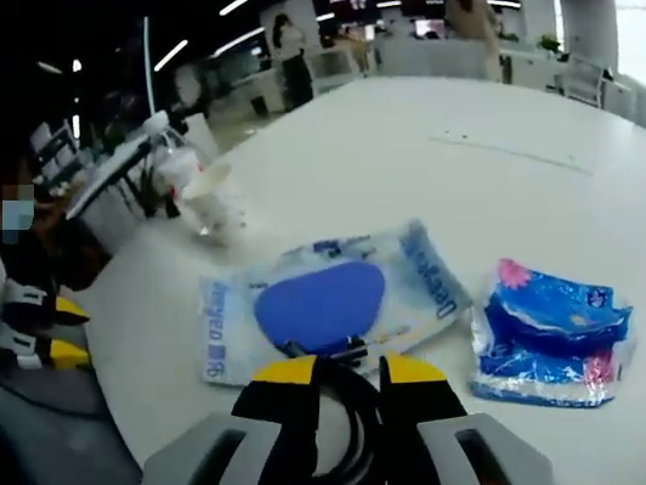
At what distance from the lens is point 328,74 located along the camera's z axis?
6.963 feet

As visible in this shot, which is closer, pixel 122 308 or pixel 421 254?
pixel 421 254

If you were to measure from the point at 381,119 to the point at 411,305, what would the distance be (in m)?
0.432

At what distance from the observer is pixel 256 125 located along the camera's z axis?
3.601 metres

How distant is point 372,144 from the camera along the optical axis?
0.397m

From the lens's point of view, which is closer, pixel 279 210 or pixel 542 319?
pixel 542 319

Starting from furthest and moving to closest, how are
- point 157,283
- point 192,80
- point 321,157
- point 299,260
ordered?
point 192,80
point 321,157
point 157,283
point 299,260

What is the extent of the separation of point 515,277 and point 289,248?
21.5 centimetres

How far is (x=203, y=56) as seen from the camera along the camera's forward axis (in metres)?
3.393

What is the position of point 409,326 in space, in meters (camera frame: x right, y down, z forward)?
(0.057, 0.055, 0.157)

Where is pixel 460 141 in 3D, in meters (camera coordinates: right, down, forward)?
(0.214, -0.160, 0.342)

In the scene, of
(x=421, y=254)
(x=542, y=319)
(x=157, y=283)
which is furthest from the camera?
(x=157, y=283)

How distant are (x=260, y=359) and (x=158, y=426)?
0.421ft

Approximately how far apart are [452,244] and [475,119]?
35.2cm

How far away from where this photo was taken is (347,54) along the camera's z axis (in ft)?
6.222

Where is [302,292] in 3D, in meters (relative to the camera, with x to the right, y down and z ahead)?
(-0.017, 0.041, 0.208)

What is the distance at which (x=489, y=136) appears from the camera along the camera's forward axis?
13.24 inches

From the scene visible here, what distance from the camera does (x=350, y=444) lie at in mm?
114

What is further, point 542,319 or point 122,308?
point 122,308

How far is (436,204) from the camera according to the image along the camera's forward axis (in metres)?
0.255

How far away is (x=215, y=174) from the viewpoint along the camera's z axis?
286 millimetres

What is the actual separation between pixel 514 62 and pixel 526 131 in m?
2.729

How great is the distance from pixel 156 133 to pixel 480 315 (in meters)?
0.363
